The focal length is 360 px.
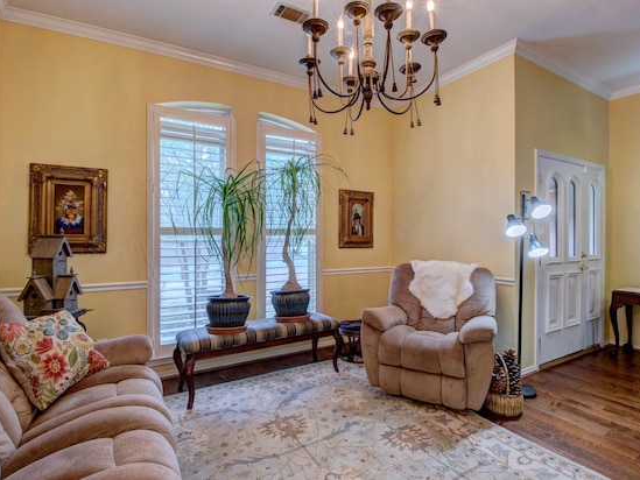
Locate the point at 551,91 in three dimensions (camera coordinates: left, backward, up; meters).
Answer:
(-2.28, -3.45, 1.46)

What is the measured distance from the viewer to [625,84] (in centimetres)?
387

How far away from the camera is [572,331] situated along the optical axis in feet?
12.2

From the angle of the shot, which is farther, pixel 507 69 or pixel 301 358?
pixel 301 358

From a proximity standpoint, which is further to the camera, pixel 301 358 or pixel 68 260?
pixel 301 358

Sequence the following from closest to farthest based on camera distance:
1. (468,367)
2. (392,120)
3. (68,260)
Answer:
(468,367), (68,260), (392,120)

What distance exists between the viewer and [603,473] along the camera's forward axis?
1.89m

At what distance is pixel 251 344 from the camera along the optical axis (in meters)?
2.93

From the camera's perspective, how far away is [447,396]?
252 centimetres

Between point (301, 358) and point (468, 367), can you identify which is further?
point (301, 358)

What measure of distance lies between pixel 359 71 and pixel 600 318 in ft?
13.4

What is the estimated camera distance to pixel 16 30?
280cm

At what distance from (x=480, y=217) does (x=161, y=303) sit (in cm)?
310

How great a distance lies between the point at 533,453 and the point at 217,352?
2.20 meters

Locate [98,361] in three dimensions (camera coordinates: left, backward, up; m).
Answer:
(1.25, -2.07, -0.69)

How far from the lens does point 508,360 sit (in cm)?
265

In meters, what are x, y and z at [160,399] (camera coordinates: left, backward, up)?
(0.82, -1.88, -0.82)

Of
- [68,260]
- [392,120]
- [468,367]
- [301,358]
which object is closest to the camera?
[468,367]

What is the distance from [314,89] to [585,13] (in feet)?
8.23

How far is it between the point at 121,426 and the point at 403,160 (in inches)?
153

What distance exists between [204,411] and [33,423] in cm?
116

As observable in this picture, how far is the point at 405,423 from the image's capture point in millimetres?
2412

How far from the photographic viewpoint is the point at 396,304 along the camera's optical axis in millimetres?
3342
